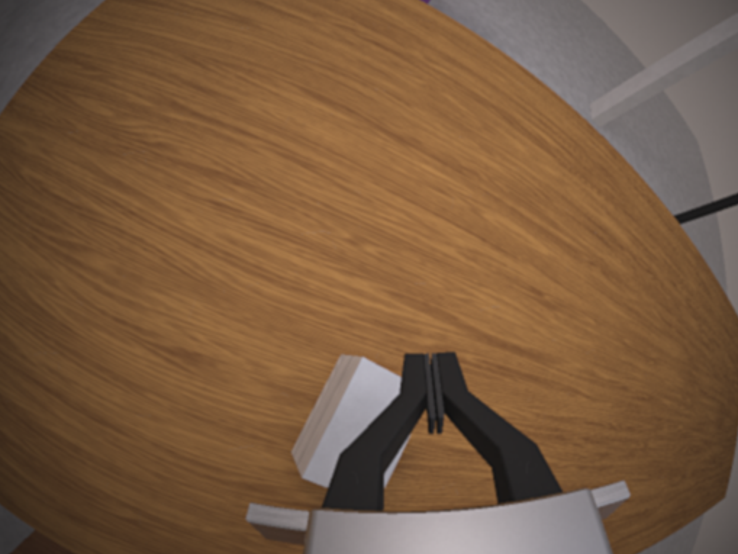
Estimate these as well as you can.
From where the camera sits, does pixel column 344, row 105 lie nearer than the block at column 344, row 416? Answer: No.
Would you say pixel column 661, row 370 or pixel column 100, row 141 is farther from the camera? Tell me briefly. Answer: pixel column 661, row 370
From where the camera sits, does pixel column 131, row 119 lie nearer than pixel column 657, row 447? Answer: Yes.
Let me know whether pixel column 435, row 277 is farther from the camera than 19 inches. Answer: No.
